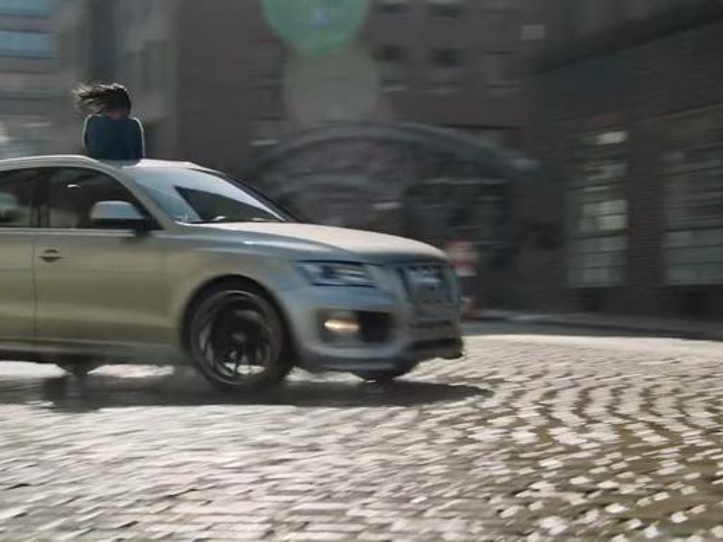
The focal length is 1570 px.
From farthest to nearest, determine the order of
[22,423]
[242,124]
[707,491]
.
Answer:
[242,124]
[22,423]
[707,491]

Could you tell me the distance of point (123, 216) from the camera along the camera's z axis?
9.78 meters

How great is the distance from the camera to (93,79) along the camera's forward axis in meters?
70.8

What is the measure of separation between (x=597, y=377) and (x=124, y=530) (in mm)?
6609

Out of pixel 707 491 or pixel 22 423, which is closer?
pixel 707 491

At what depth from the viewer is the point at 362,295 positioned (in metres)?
9.36

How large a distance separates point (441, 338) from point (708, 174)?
15.0 meters

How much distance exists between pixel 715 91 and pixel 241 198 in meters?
15.0

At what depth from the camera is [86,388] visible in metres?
10.3

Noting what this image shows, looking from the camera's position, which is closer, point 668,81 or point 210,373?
point 210,373

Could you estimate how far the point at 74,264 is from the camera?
1005cm

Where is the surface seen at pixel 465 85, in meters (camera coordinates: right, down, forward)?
(4.45, -7.98, 67.64)

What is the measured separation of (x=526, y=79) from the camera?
101 ft

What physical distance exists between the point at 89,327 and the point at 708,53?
16426 mm

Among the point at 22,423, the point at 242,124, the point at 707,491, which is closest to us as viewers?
the point at 707,491

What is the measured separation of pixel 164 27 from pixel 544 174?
39.1 m

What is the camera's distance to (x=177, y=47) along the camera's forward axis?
64.5 m

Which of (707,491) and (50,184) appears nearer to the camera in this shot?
(707,491)

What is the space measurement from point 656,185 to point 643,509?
2038 cm

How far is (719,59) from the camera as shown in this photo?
24.1 metres

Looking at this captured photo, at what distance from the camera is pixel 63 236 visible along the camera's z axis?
10196 millimetres

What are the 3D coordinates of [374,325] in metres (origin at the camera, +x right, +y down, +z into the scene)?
(0.08, 0.33, 9.45)

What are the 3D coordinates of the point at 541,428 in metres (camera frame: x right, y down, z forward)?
(0.89, 0.78, 7.81)
